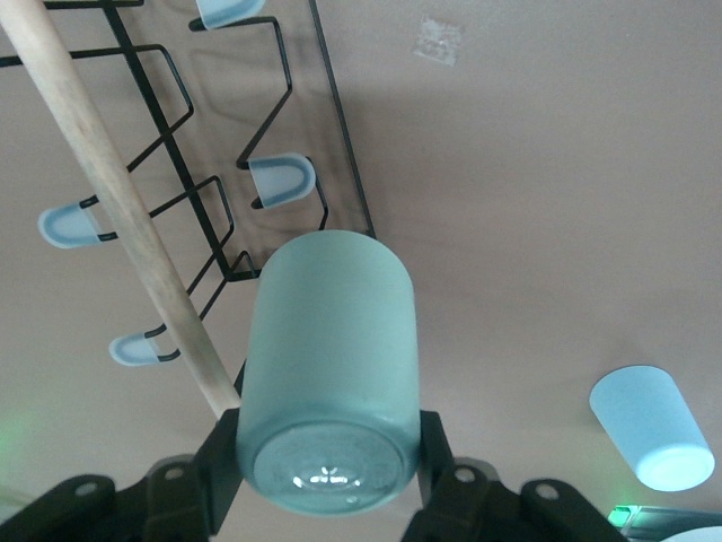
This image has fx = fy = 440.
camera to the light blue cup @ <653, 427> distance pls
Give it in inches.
About 13.8 in from the camera.
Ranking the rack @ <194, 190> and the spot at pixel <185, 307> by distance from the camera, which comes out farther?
The rack @ <194, 190>, I'd say.
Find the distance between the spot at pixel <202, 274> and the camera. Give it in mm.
369 mm or so.
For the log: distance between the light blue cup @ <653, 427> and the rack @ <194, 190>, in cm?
40.8 cm
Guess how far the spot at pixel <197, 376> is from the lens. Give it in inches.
Roughly 7.6 in from the viewpoint.
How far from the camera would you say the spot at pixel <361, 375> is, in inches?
That's 5.3 in.
